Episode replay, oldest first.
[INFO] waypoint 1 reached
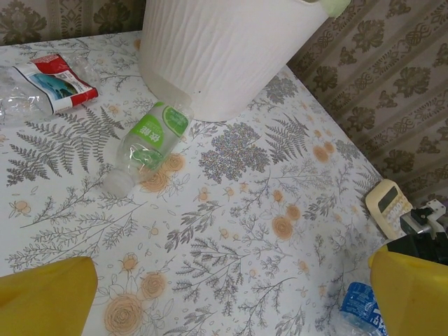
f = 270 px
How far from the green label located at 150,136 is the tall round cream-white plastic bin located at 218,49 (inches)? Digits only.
5.5

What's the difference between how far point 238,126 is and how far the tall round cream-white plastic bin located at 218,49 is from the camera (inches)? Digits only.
6.6

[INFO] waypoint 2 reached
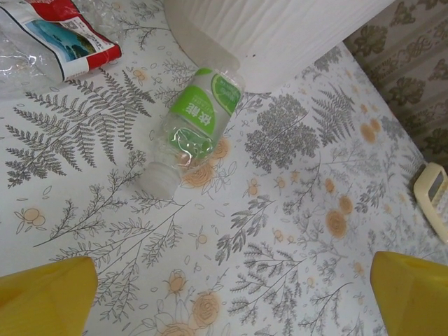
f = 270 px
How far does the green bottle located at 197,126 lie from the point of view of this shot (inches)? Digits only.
10.0

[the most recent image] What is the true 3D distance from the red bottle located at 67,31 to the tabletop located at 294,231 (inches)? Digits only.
12.7

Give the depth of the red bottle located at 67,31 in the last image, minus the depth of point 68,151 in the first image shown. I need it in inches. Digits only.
-4.1

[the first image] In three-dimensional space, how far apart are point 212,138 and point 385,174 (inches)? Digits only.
20.2

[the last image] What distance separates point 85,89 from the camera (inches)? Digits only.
10.7

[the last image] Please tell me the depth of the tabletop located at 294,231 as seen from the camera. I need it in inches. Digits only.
13.4

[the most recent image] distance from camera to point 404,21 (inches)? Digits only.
21.7

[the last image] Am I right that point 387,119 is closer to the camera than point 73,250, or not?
No

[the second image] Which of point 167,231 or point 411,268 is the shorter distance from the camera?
point 411,268

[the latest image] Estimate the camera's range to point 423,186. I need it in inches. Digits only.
19.6

